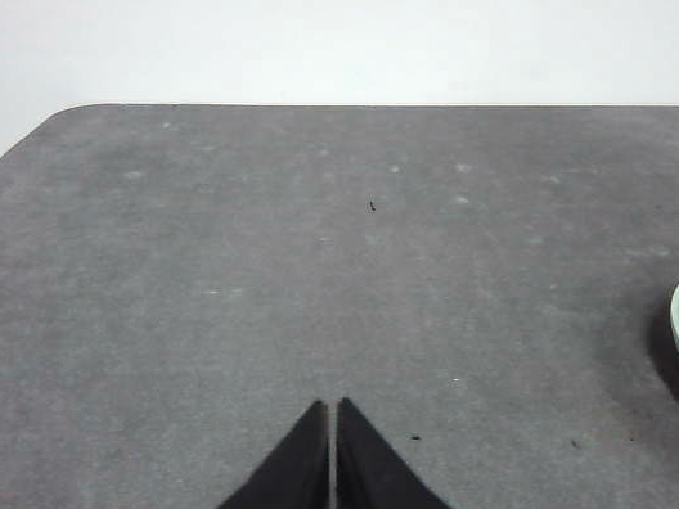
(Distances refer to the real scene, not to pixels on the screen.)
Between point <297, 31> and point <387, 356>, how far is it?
About 46.5 cm
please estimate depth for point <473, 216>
About 46.5 cm
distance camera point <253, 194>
About 49.1 cm
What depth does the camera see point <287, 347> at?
About 32.1 cm
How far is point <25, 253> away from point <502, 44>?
About 54.2 cm
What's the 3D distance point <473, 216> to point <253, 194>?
About 18.1 cm
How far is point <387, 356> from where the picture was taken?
About 31.7 cm
